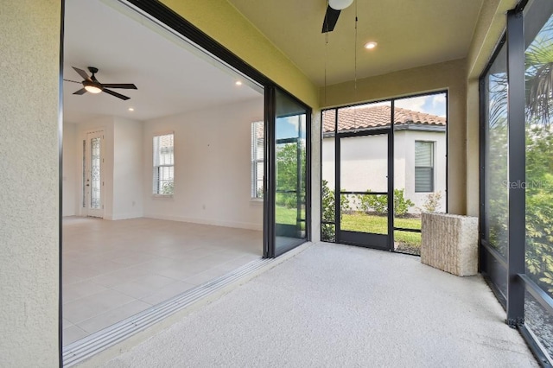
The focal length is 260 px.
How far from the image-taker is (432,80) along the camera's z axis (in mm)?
3828

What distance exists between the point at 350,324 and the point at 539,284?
1.33 meters

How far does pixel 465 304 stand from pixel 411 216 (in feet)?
6.31

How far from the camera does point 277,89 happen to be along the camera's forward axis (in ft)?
12.1

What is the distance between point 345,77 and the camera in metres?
4.37

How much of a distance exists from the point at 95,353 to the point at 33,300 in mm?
573

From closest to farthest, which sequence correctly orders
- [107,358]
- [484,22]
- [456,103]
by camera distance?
[107,358], [484,22], [456,103]

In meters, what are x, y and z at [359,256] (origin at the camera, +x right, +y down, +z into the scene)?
(1.25, 1.10, 3.86)

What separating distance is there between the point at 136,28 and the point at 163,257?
293 centimetres

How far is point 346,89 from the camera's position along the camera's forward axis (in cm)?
454

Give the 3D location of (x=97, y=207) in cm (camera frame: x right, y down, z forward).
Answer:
(-531, 70, 757)

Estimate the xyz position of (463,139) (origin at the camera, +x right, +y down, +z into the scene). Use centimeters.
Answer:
(263, -63, 360)

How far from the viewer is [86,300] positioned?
7.50ft

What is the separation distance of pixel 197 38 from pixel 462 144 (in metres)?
3.67

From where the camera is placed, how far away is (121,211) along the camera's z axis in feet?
23.9

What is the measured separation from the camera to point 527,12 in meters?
1.97

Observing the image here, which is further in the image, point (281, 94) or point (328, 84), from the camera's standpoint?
point (328, 84)

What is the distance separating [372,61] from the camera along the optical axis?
3791 millimetres

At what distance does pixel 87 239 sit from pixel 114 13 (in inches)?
150

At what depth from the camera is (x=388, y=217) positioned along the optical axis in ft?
14.0

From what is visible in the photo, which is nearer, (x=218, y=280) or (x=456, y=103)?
(x=218, y=280)

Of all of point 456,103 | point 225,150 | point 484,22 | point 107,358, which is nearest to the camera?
point 107,358

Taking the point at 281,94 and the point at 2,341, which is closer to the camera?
the point at 2,341
